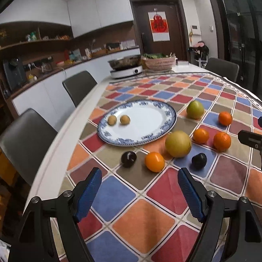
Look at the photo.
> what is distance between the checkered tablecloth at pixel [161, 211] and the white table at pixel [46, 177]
~0.27 metres
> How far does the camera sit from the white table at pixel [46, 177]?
~0.24 metres
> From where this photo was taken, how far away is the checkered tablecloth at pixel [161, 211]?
~0.15 metres
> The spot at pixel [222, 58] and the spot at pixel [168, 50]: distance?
~1.08 metres
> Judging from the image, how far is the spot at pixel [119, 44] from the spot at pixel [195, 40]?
~1.42 metres
